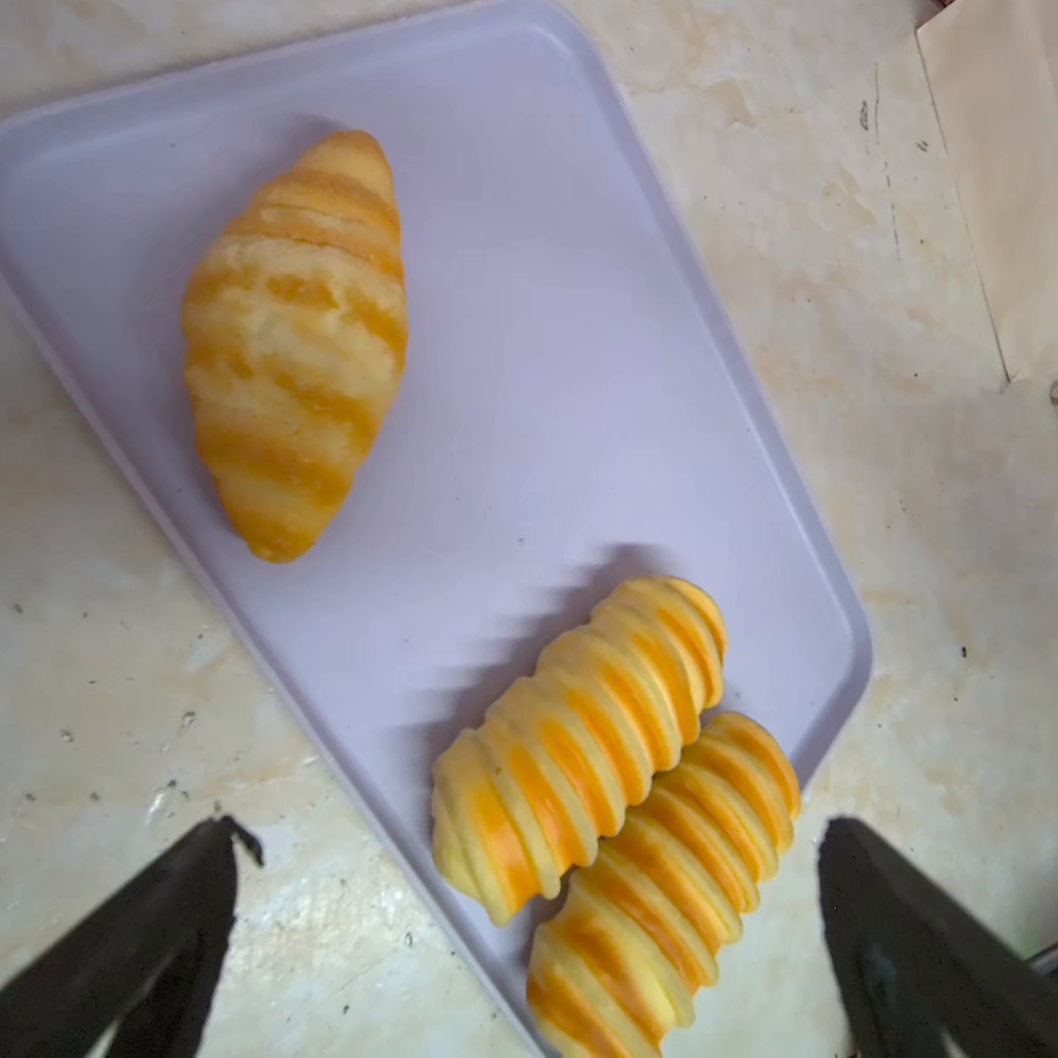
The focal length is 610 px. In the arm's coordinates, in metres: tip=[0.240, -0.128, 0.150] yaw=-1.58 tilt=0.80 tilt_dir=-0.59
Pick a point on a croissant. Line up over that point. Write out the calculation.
Croissant: pixel (294, 299)
Where the gripper would land: (322, 729)
Offset right in the picture ≈ -0.025 m
Offset up in the picture ≈ 0.121 m
Picture right, in the arm's axes = (cos(yaw), sin(yaw)) = (cos(-1.58), sin(-1.58)) = (-0.009, -1.000)
Picture up, in the arm's axes = (-sin(yaw), cos(yaw)) = (1.000, -0.009)
Move = offset right × picture right + offset up × picture up = -0.025 × (-0.009, -1.000) + 0.121 × (1.000, -0.009) = (0.121, 0.024) m
New position = tip + move = (0.240, -0.128) + (0.121, 0.024) = (0.361, -0.104) m
Distance to move = √(0.121² + 0.024²) = 0.123 m
Lined up before moving (within 0.02 m)? 0.123 ≥ 0.02, so no
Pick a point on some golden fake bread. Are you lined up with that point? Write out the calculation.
Golden fake bread: pixel (639, 931)
Where the gripper would land: (322, 729)
Offset right in the picture ≈ 0.110 m
Offset up in the picture ≈ -0.070 m
Picture right, in the arm's axes = (cos(yaw), sin(yaw)) = (cos(-1.58), sin(-1.58)) = (-0.009, -1.000)
Picture up, in the arm's axes = (-sin(yaw), cos(yaw)) = (1.000, -0.009)
Move = offset right × picture right + offset up × picture up = 0.110 × (-0.009, -1.000) + (-0.070) × (1.000, -0.009) = (-0.071, -0.109) m
New position = tip + move = (0.240, -0.128) + (-0.071, -0.109) = (0.169, -0.237) m
Distance to move = √((-0.071)² + (-0.109)²) = 0.130 m
Lined up (within 0.02 m)? 0.130 ≥ 0.02, so no
